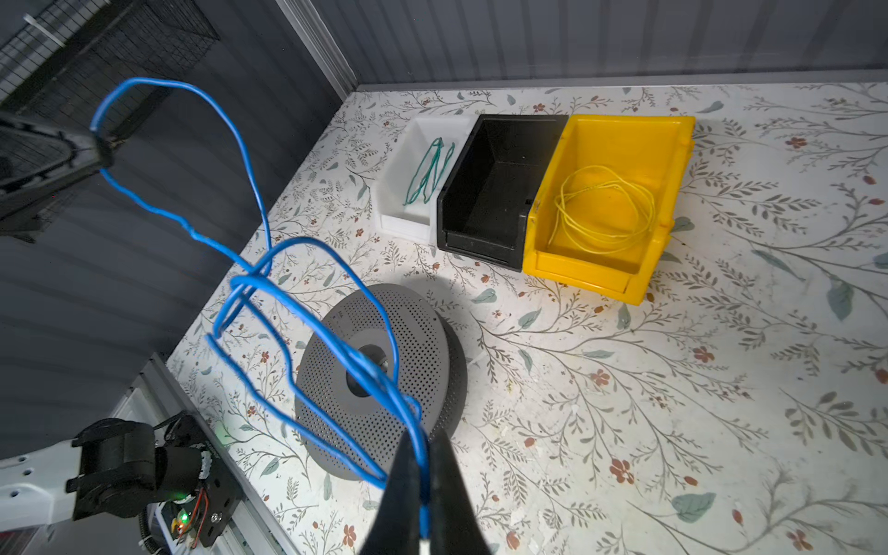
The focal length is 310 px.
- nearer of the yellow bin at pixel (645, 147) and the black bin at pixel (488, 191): the yellow bin
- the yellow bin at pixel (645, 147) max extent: 0.184 metres
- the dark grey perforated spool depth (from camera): 0.315 metres
